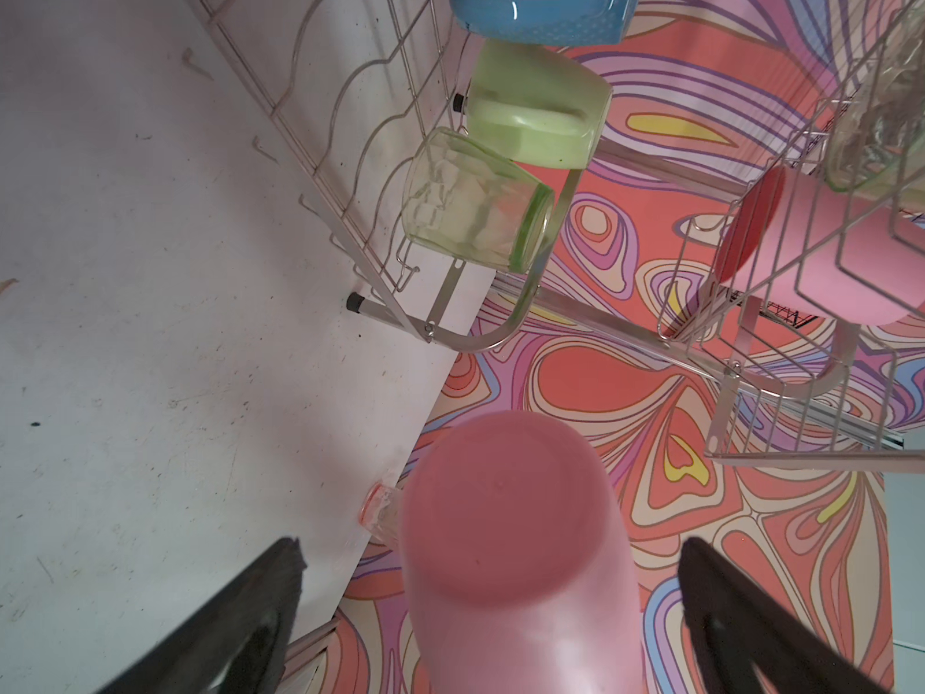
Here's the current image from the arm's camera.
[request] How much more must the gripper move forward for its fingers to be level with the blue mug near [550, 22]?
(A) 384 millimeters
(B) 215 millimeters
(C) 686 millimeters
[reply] B
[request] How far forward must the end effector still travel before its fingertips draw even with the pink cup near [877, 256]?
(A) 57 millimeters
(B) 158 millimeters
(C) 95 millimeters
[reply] B
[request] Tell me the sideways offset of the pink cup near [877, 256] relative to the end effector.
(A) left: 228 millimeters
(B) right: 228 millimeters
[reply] B
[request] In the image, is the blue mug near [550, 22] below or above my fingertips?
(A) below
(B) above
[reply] B
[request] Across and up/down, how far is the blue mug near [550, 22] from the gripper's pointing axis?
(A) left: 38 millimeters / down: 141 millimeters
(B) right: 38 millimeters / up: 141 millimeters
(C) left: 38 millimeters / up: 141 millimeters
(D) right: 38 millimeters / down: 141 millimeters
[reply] B
